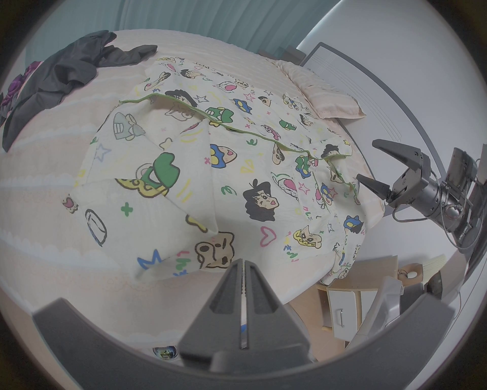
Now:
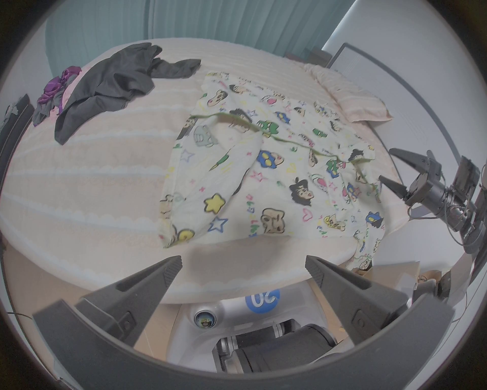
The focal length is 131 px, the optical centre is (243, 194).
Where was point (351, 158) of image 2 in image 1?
[325, 155]
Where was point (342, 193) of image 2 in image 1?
[315, 197]
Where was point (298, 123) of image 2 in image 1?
[261, 112]
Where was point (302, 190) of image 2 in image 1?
[263, 196]
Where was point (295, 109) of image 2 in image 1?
[259, 98]
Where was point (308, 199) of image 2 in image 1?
[271, 210]
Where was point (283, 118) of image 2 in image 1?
[243, 107]
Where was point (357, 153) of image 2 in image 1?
[331, 149]
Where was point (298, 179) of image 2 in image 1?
[257, 181]
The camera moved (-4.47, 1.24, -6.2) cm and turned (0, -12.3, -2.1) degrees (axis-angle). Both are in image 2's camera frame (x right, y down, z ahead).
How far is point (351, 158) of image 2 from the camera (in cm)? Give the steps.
In image 1: (325, 155)
Lens distortion: too large to triangulate
Depth by eye: about 28.8 cm
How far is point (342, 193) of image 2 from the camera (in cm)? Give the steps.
In image 1: (315, 197)
Lens distortion: too large to triangulate
Depth by eye: about 25.4 cm
